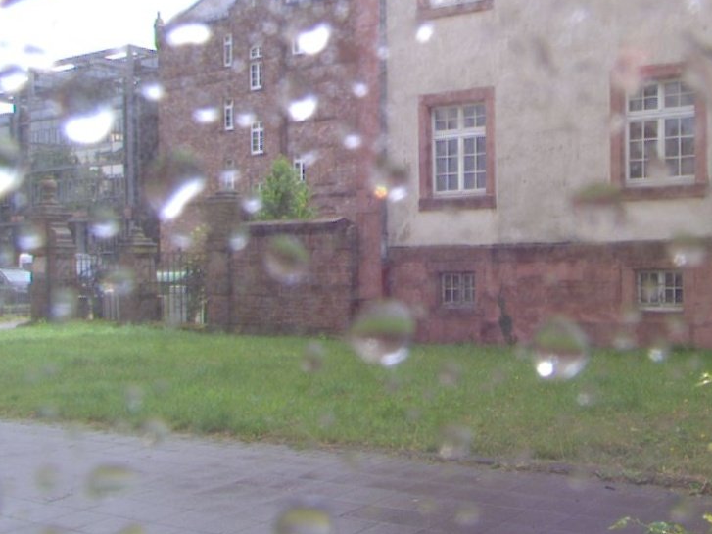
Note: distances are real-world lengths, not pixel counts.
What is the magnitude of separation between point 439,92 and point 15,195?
224 feet

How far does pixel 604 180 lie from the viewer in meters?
15.4

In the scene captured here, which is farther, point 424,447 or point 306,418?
point 306,418

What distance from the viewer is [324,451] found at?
738 centimetres

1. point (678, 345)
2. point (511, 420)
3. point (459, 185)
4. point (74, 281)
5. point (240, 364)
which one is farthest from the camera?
point (74, 281)

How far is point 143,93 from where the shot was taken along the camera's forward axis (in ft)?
234

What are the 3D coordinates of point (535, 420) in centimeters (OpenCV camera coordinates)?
(148, 122, 778)

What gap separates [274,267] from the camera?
64.1ft

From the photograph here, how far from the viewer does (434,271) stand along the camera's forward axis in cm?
1740

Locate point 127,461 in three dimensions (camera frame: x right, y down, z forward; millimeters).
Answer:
(-1699, 1408, 7423)

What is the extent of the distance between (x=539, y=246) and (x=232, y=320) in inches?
283

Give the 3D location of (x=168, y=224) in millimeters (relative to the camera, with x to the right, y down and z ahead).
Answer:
(-12731, -2770, 68294)

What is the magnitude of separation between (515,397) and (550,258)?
734cm

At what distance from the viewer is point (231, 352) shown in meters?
14.1

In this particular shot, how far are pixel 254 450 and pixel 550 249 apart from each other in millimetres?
9430

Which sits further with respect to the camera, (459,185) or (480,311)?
(459,185)

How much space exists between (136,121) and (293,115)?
50.6 ft

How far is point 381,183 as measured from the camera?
18.2m

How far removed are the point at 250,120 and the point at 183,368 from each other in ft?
169

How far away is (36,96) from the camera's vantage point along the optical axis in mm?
78471

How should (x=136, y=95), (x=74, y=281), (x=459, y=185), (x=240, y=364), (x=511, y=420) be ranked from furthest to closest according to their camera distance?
(x=136, y=95), (x=74, y=281), (x=459, y=185), (x=240, y=364), (x=511, y=420)

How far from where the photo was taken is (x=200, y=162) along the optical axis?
218 feet

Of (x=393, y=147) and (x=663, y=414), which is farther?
(x=393, y=147)
